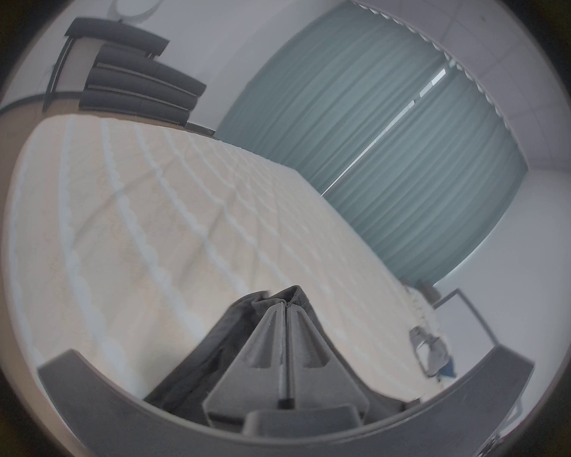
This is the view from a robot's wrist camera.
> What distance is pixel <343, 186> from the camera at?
145.2 centimeters
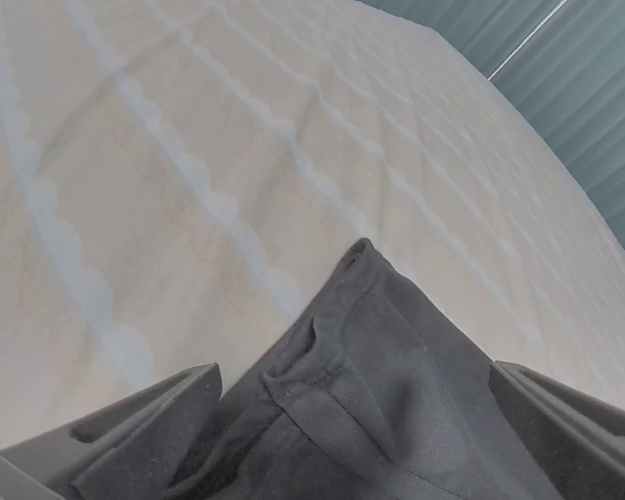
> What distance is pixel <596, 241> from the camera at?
55.9 centimeters
